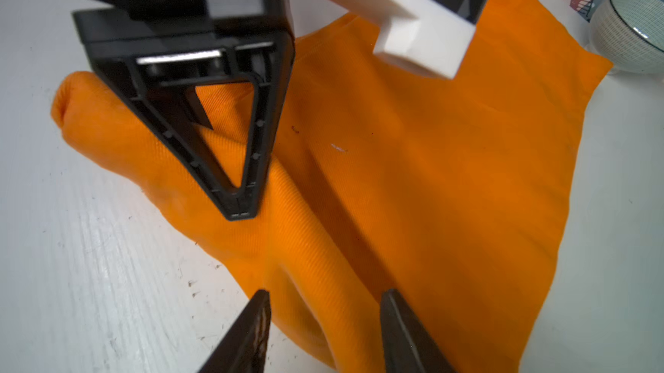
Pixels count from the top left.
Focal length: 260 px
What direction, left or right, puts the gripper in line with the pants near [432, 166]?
The pants near [432, 166]? right.
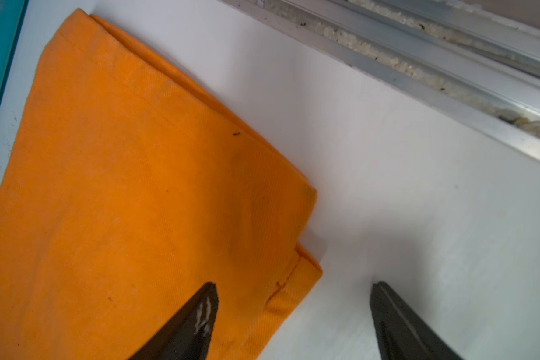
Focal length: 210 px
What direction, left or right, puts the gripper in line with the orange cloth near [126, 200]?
The orange cloth near [126, 200]? left.
